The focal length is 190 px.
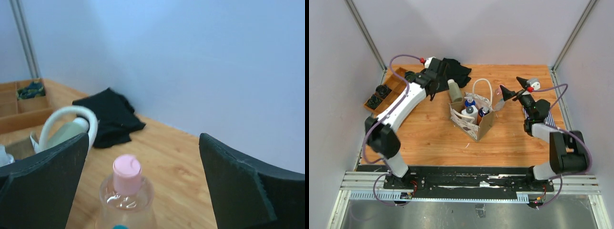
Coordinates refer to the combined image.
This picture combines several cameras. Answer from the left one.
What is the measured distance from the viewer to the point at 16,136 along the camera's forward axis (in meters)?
0.51

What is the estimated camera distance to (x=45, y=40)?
728mm

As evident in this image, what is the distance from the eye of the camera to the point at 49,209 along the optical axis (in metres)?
0.09

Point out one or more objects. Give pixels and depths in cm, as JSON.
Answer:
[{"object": "pink-capped bottle", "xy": [127, 190], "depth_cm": 19.4}]

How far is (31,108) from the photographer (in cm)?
59.9

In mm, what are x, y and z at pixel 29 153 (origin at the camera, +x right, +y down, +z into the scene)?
(-195, 65, 294)

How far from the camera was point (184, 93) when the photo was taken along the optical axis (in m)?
0.53

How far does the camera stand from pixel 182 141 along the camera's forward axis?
544 millimetres

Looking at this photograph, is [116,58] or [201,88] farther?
[116,58]

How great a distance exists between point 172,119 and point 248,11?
340mm

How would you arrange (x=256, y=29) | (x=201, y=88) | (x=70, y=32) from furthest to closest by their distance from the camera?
(x=70, y=32)
(x=201, y=88)
(x=256, y=29)

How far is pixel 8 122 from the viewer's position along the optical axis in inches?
19.86

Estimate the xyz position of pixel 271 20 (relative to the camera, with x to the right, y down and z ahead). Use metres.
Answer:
(0.237, -0.182, 0.360)

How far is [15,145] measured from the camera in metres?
0.28

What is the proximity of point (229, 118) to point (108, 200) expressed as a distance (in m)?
0.40

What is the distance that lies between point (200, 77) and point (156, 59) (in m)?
0.13

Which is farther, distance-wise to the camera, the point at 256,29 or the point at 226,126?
the point at 226,126

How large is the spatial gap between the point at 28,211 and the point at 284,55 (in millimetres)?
467
